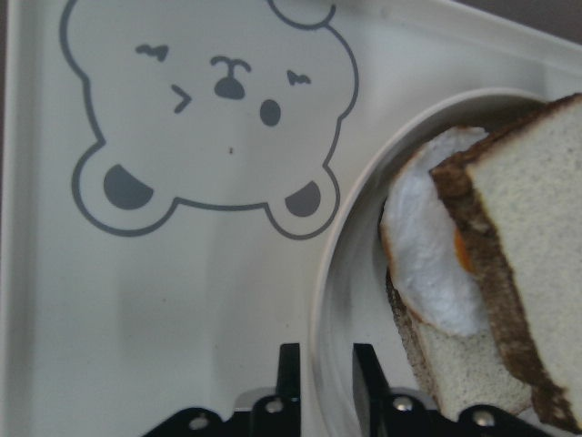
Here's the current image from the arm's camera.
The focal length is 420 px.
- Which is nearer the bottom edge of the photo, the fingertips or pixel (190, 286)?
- the fingertips
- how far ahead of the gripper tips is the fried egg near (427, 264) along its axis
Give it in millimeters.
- about 28mm
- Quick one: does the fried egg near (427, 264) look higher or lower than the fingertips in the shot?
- higher
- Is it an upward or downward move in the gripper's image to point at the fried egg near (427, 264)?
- up
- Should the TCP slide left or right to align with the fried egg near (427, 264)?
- right
